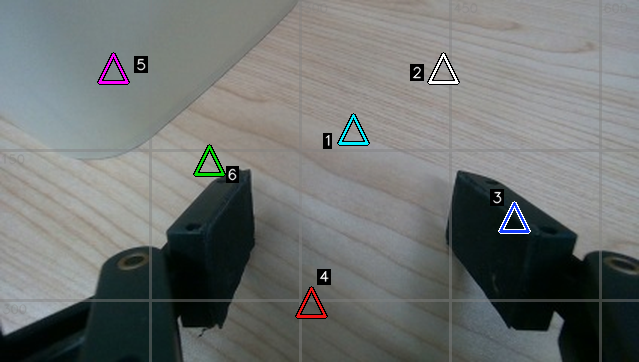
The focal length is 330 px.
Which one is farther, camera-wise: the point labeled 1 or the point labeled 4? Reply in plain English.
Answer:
I'd go with the point labeled 1.
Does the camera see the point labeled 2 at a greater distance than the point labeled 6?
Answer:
yes
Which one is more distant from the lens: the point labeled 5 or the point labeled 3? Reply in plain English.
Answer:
The farther one is the point labeled 5.
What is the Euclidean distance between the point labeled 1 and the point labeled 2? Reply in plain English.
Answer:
~5 centimetres
